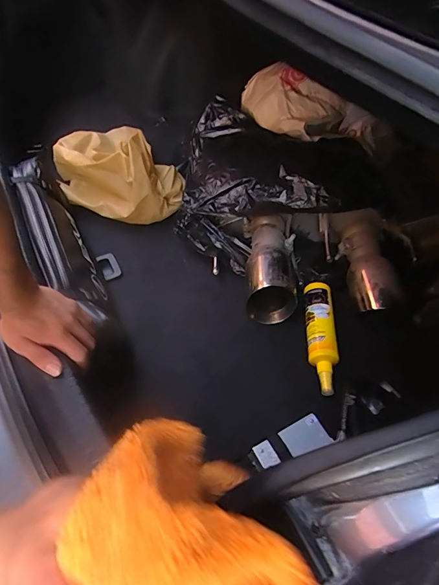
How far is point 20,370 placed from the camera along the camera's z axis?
478 millimetres

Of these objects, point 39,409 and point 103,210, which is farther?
point 103,210

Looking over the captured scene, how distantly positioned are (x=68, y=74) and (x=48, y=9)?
0.150 m

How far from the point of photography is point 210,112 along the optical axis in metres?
1.008

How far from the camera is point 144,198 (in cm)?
82.0

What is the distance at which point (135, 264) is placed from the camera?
0.829m

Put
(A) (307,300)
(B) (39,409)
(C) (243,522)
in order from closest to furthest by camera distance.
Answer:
1. (C) (243,522)
2. (B) (39,409)
3. (A) (307,300)

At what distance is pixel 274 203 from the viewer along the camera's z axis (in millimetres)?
791

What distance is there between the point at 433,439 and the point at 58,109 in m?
1.222

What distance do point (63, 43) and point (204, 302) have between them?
0.837 metres

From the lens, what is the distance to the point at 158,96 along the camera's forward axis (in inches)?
43.51

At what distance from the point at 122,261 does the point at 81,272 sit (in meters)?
0.148

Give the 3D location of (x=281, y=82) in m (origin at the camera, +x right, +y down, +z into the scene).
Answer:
(0.166, -0.559, 0.994)

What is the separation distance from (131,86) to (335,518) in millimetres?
1216

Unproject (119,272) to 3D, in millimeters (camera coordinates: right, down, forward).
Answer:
(-216, -43, 807)

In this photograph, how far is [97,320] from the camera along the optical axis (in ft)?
1.881

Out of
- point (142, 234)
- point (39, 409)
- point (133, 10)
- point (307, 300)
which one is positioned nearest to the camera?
point (39, 409)

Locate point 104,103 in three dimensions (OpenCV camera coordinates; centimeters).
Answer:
(-34.1, -56.1, 111.1)

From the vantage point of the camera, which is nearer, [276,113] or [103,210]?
[103,210]

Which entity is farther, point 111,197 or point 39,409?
point 111,197

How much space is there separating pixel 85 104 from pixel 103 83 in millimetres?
84

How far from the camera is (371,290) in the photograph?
738mm

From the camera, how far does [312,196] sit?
78.6 cm
